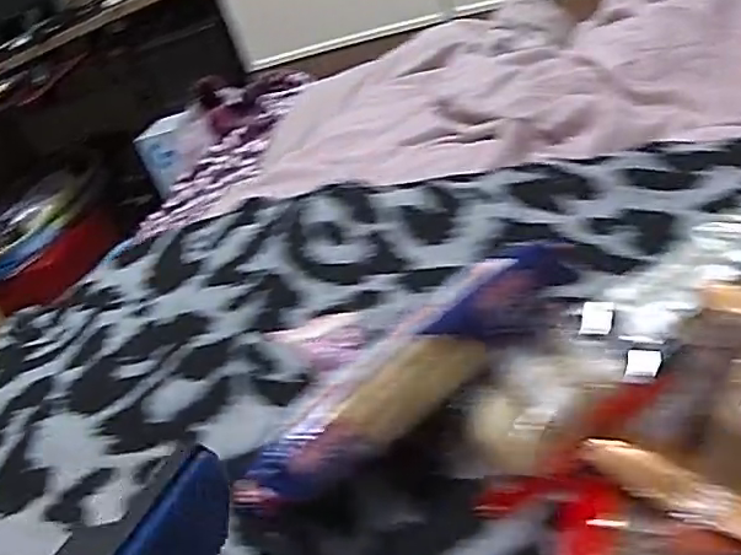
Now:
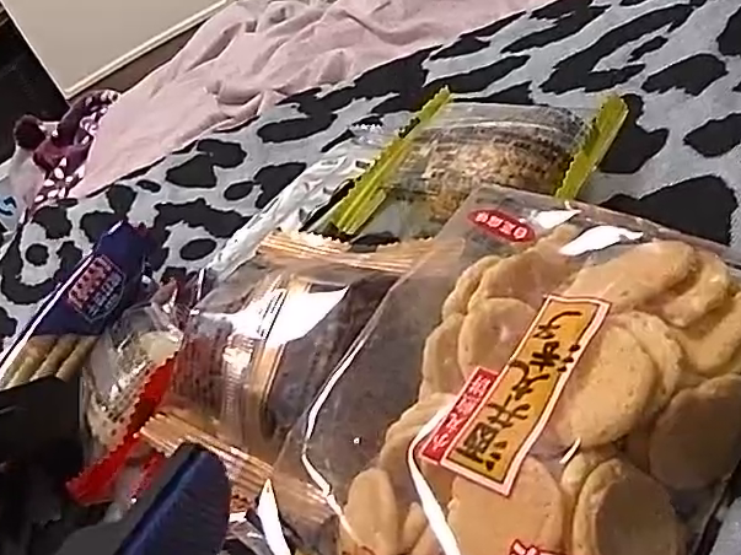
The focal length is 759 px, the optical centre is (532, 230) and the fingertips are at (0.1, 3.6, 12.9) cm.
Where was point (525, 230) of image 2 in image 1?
out of view
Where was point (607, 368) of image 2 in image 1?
out of view
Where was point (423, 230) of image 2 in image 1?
out of view
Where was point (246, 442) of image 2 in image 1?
[737, 484]
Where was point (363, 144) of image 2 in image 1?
out of view
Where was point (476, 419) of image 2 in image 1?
out of view
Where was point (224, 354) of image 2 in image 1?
[719, 397]
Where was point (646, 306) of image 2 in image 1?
out of view
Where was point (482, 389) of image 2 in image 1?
out of view
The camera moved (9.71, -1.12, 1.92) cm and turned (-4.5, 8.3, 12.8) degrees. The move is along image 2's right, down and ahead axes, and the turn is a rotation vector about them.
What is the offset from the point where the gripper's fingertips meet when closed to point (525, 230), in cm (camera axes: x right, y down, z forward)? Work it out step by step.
Same point in image 1: out of view, so can't triangulate
Depth ~ 15.4 cm
Right of the camera = (x - centre x) * depth / focal length = (525 - 532) * 15.4 / 759 = -0.1 cm
Down from the camera = (y - centre y) * depth / focal length = (230 - 230) * 15.4 / 759 = 0.0 cm
From the fingertips = (right, down, depth) - fingertips = (-0.1, 0.0, 15.4) - (0.1, 3.6, 12.9) = (-0.2, -3.6, 2.5) cm
Would the fingertips close on that exact spot? no
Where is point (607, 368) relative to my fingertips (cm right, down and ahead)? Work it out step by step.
Same point in image 1: out of view, so can't triangulate
Depth ~ 12.2 cm
Right of the camera = (x - centre x) * depth / focal length = (607 - 532) * 12.2 / 759 = 1.2 cm
Down from the camera = (y - centre y) * depth / focal length = (368 - 230) * 12.2 / 759 = 2.2 cm
From the fingertips = (right, down, depth) - fingertips = (1.2, 2.2, 12.2) - (0.1, 3.6, 12.9) = (1.1, -1.4, -0.7) cm
Would the fingertips close on that exact spot? maybe
